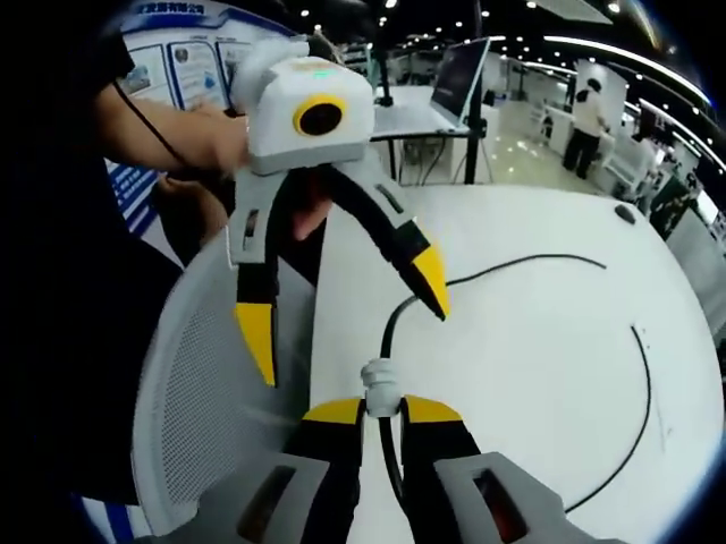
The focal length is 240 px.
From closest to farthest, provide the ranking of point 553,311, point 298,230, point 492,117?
1. point 298,230
2. point 553,311
3. point 492,117

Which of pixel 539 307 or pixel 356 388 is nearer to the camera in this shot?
pixel 356 388

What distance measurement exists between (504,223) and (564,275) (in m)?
0.166

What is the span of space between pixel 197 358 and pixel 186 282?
84 mm

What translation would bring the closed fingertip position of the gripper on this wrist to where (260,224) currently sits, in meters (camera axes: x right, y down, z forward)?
(-0.070, -0.095, 0.001)

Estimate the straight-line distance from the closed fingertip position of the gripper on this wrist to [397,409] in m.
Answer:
0.018

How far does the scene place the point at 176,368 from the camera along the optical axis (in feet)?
0.570

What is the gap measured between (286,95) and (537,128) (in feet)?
16.639

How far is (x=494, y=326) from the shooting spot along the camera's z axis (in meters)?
0.300

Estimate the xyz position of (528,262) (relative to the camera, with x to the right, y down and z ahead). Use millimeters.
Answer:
(277, -36, 367)

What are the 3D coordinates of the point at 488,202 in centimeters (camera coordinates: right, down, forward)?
(26.4, -18.5, 48.7)

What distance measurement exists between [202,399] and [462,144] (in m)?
2.114

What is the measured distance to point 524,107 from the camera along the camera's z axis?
326.9cm

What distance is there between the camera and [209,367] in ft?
0.680

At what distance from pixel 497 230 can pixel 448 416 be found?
432 millimetres

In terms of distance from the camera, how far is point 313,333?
320 millimetres

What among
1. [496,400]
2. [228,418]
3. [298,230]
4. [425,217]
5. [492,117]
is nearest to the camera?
[298,230]

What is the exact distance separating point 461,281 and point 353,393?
22.6 centimetres

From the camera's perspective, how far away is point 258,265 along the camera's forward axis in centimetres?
12.5

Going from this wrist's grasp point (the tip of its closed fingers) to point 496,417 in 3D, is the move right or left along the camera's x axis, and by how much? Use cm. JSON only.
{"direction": "right", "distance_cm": 14.0}

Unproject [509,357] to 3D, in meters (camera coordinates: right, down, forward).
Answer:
(0.179, 0.099, 0.269)

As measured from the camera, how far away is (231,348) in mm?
237

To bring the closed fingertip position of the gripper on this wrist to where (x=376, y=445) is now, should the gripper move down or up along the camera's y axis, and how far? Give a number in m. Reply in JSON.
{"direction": "down", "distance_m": 0.119}

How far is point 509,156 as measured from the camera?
2.538m

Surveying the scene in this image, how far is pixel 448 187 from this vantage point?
1.746ft

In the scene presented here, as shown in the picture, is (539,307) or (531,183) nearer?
(539,307)

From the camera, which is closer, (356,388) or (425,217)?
(356,388)
